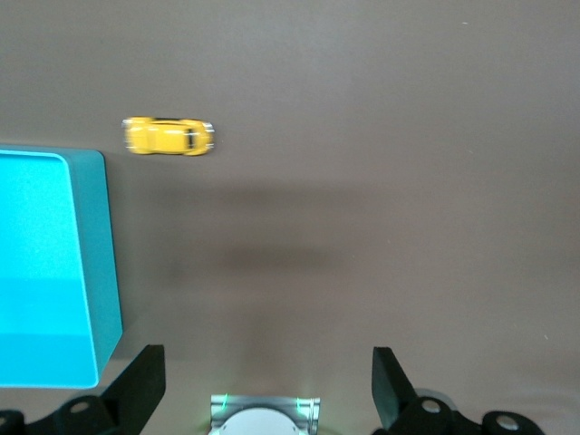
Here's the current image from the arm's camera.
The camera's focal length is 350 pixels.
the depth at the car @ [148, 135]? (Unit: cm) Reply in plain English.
Measured from the camera, the car @ [148, 135] is 46.6 centimetres away.

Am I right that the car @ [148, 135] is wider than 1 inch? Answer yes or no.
Yes.

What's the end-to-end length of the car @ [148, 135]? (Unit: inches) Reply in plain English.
Tip to tip, the car @ [148, 135] measures about 4.6 inches.

